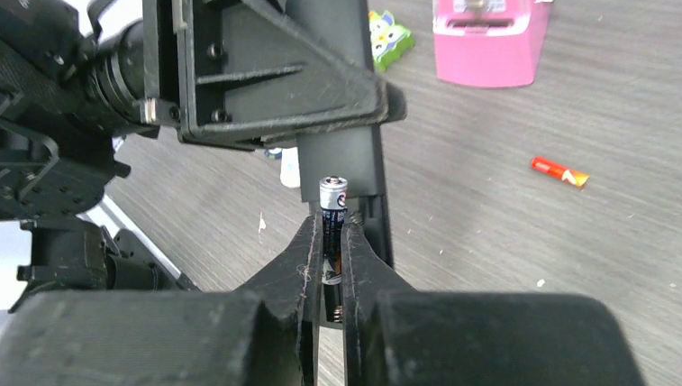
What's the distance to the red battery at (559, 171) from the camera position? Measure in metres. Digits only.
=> 0.316
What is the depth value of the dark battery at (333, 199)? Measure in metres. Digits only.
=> 0.135
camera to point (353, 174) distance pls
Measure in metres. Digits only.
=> 0.158
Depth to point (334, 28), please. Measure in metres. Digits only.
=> 0.161
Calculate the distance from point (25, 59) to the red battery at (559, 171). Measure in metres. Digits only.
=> 0.360
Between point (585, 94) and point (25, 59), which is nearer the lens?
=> point (25, 59)
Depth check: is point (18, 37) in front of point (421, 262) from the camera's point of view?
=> yes
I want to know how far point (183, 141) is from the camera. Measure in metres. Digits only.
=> 0.177
